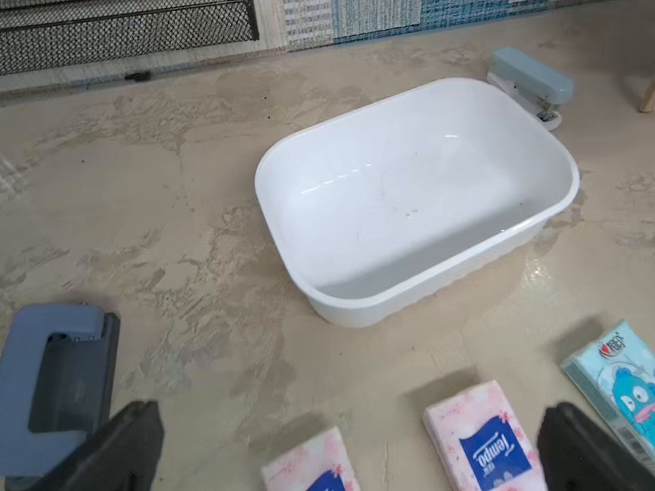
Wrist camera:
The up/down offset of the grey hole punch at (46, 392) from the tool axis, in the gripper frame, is 15 cm down.
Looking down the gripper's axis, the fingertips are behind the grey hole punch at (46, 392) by 13 cm.
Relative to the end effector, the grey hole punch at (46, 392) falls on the left.
